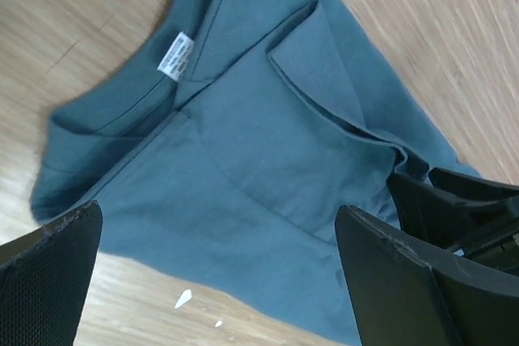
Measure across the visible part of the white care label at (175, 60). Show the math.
True size ≈ 2.6 cm
Opposite edges: (167, 75), (189, 38)
Apparent size = √((189 − 167)² + (75 − 38)²) = 43 px
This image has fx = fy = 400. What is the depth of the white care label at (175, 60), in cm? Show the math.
Depth = focal length × true size / apparent size = 400 × 2.6 / 43 = 24.2 cm
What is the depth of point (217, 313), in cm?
32.7
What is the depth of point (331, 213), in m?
0.345
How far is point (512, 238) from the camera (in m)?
0.241
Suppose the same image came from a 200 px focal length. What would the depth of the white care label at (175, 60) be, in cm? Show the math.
Depth = focal length × true size / apparent size = 200 × 2.6 / 43 = 12.1 cm
